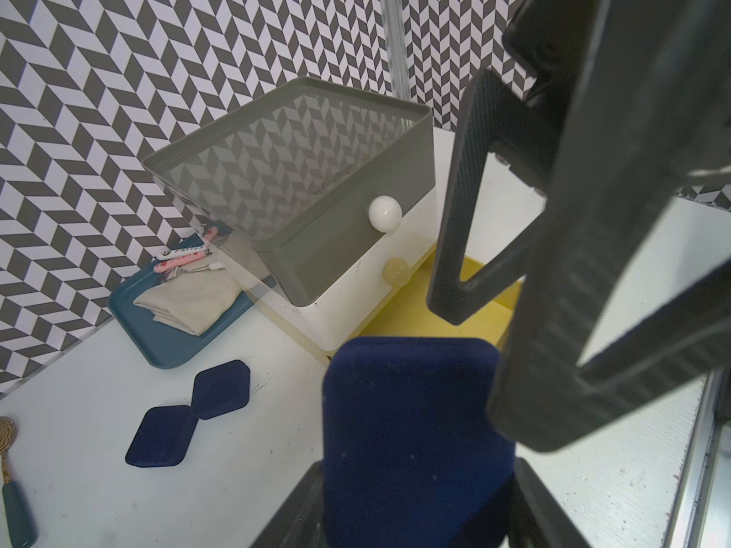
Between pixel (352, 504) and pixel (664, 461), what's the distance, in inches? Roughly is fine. 14
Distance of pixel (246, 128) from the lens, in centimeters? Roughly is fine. 36
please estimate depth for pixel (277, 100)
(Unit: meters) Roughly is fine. 0.39
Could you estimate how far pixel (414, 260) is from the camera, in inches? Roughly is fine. 15
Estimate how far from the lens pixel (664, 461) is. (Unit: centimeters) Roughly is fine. 25
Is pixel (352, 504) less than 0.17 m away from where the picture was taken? Yes.
